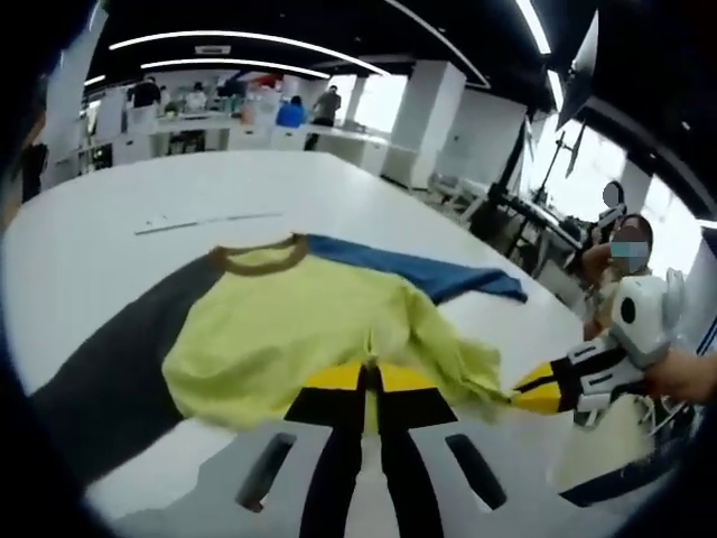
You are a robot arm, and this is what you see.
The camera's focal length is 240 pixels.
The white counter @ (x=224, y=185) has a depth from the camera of 0.46 meters.
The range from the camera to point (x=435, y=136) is 3.76 meters.
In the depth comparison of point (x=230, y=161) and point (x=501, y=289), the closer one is point (x=501, y=289).
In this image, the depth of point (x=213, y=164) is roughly 0.57 meters.
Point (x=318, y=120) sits 3.88 meters from the camera.
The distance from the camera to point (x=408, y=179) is 3.87 meters.
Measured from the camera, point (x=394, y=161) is 3.94 meters away.
